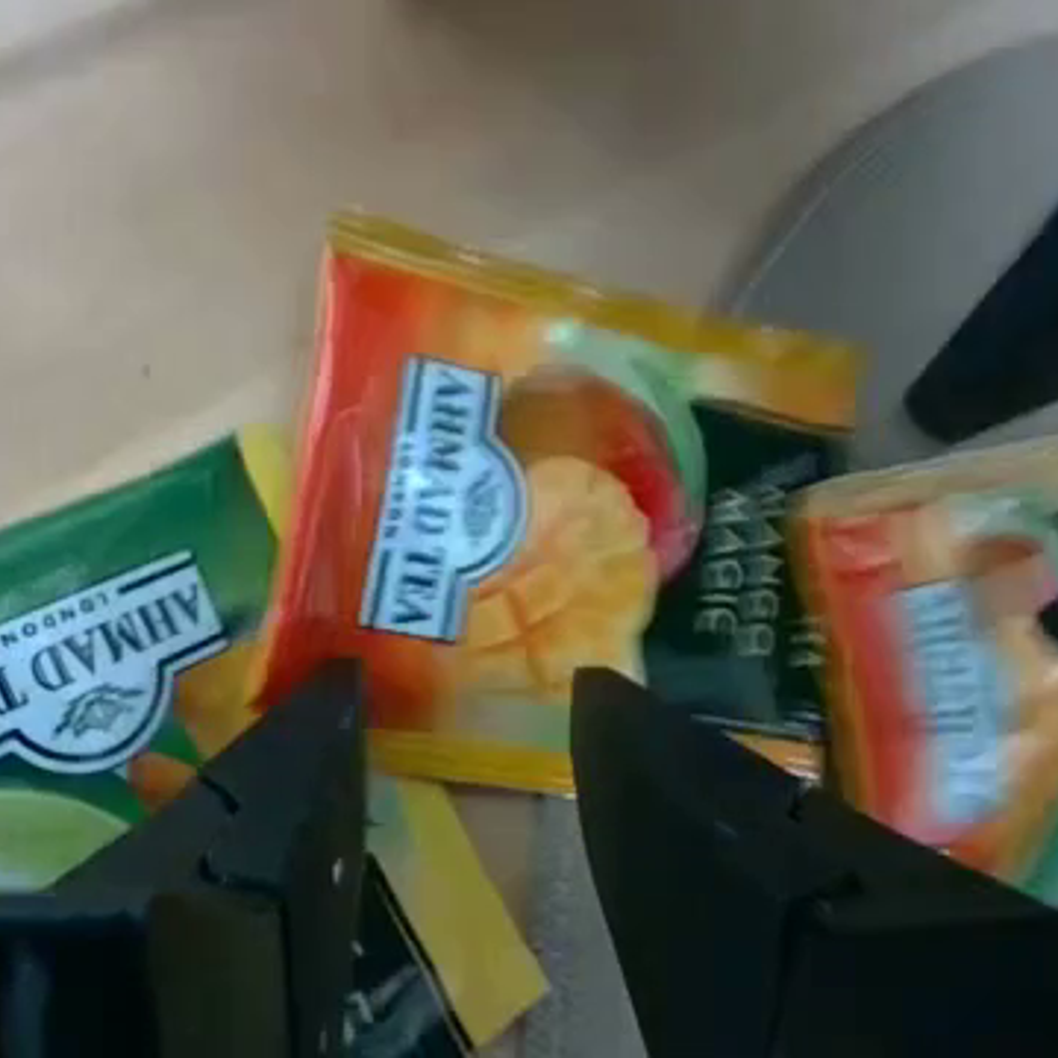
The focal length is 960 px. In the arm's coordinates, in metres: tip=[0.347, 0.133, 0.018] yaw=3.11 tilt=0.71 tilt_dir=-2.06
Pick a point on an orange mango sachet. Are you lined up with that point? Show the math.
Orange mango sachet: pixel (548, 530)
Where the gripper would land if lowered vertically: (472, 705)
Error right in the picture ≈ 0.009 m
Error up in the picture ≈ 0.022 m
Picture right, in the arm's axes = (cos(yaw), sin(yaw)) = (cos(3.11), sin(3.11)) = (-1.000, 0.032)
Picture up, in the arm's axes = (-sin(yaw), cos(yaw)) = (-0.032, -1.000)
Move = error right · picture right + error up · picture up = 0.009 · (-1.000, 0.032) + 0.022 · (-0.032, -1.000) = (-0.010, -0.022) m
Goal = tip + move = (0.347, 0.133) + (-0.010, -0.022) = (0.337, 0.111) m
Length of the move = √((-0.010)² + (-0.022)²) = 0.024 m
Lined up (within 0.02 m)? 0.024 ≥ 0.02, so no
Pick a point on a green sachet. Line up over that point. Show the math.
Green sachet: pixel (4, 692)
Where the gripper would land if lowered vertically: (472, 705)
Error right in the picture ≈ -0.051 m
Error up in the picture ≈ 0.000 m
Picture right, in the arm's axes = (cos(yaw), sin(yaw)) = (cos(3.11), sin(3.11)) = (-1.000, 0.032)
Picture up, in the arm's axes = (-sin(yaw), cos(yaw)) = (-0.032, -1.000)
Move = error right · picture right + error up · picture up = -0.051 · (-1.000, 0.032) + 0.000 · (-0.032, -1.000) = (0.051, -0.002) m
Goal = tip + move = (0.347, 0.133) + (0.051, -0.002) = (0.398, 0.131) m
Length of the move = √(0.051² + (-0.002)²) = 0.051 m
Lined up before moving (within 0.02 m)? 0.051 ≥ 0.02, so no
